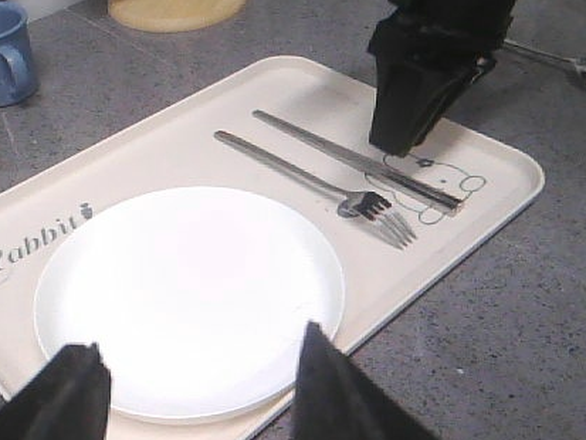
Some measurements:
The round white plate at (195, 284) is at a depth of 43.3 cm.
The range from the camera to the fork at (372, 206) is 47.5 cm.
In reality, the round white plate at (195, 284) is 17.8 cm wide.
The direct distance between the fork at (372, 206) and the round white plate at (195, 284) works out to 13.7 cm.
